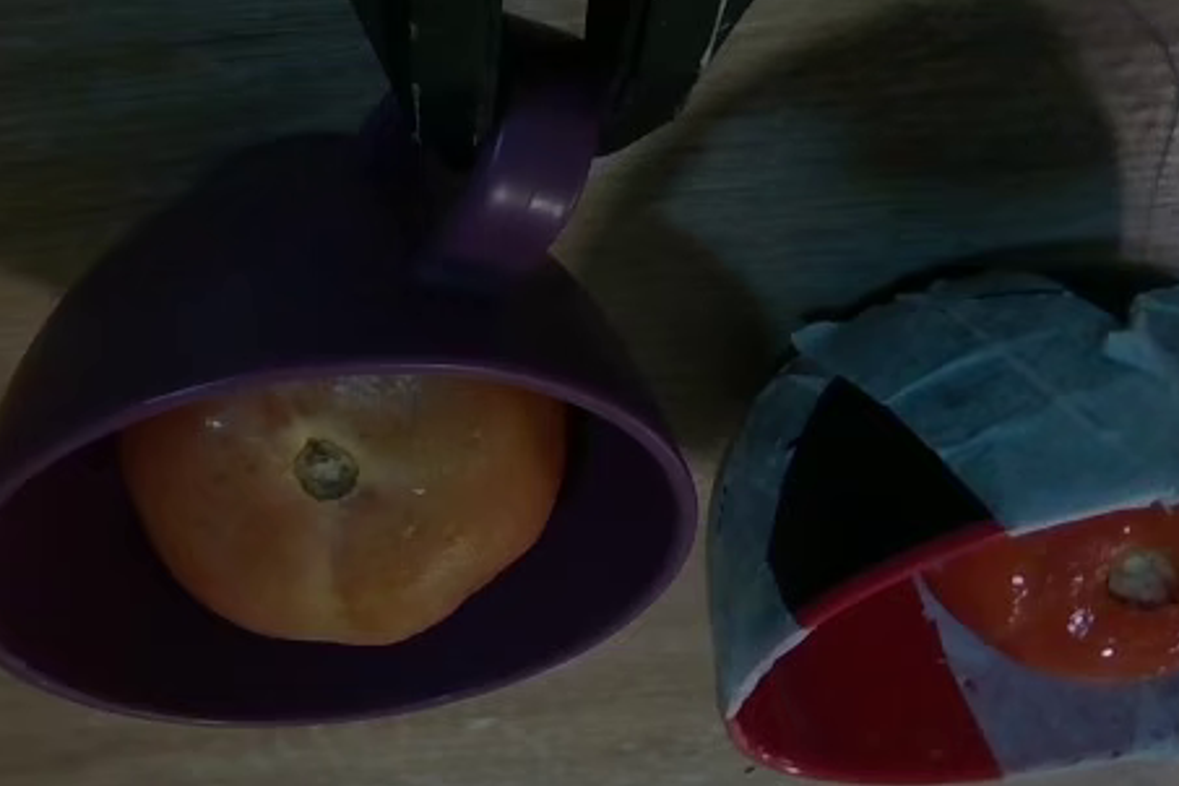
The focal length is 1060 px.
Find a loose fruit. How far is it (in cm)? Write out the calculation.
Position in the image: (337, 506)
Edges: (136, 510), (550, 510)
Span in the image = 550 − 136 = 414 px
Actual span ≈ 6.3 cm
Depth = focal length × actual span ÷ span in the image = 1060 × 6.3 ÷ 414 = 16.1 cm
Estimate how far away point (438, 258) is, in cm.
10.1
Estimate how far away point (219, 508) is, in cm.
14.7
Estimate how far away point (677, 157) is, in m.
0.20
